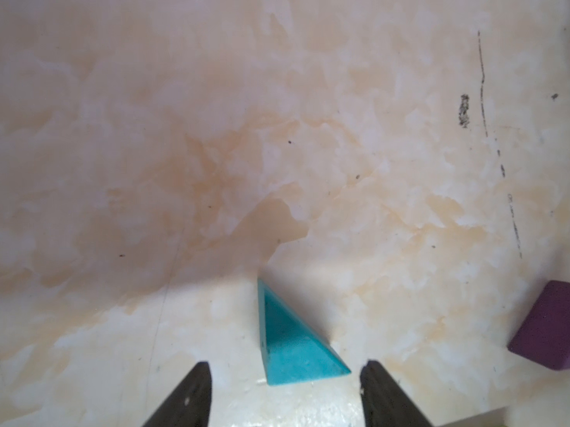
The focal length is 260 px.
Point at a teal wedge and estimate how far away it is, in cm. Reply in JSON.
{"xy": [296, 345], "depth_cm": 11.7}
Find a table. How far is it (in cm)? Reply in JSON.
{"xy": [151, 161], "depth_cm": 13.3}
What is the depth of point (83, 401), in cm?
12.6
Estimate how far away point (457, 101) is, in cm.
17.0
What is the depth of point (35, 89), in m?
0.123
